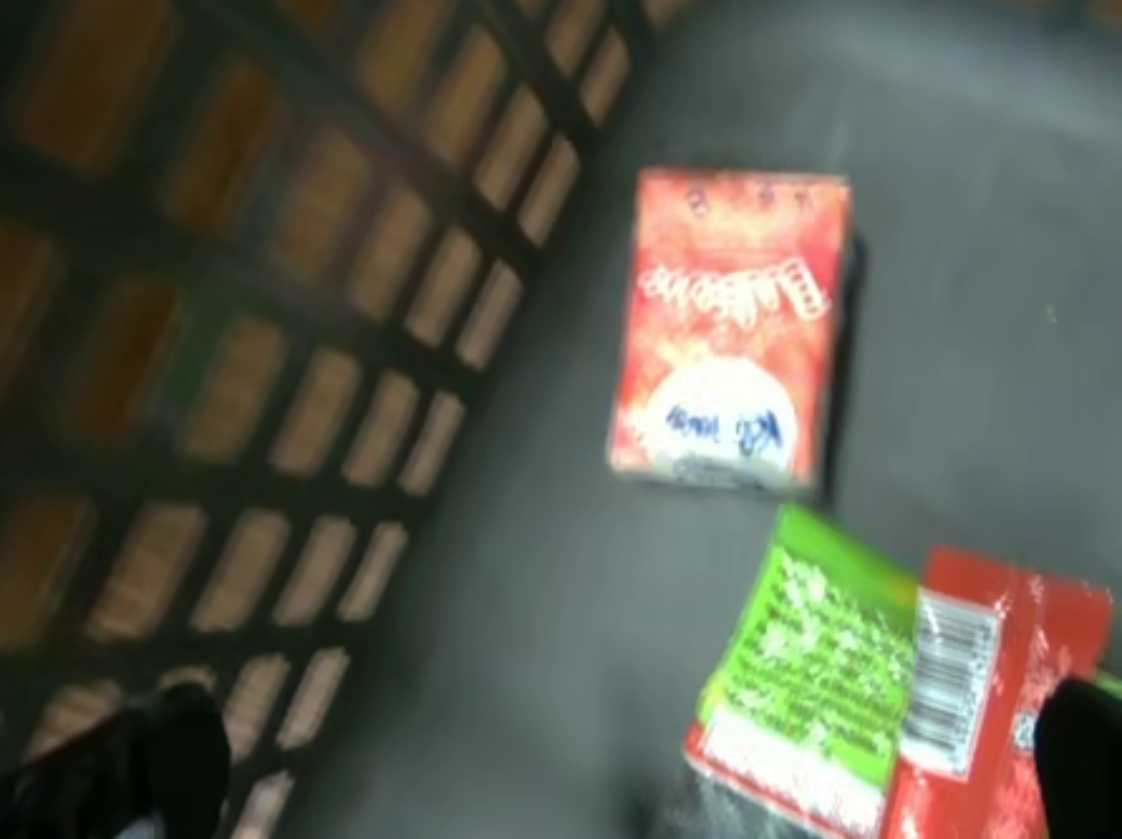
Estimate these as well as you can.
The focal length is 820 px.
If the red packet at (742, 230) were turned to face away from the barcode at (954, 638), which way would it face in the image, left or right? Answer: left
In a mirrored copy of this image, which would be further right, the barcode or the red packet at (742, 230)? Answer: the red packet
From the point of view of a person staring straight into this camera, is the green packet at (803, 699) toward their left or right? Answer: left
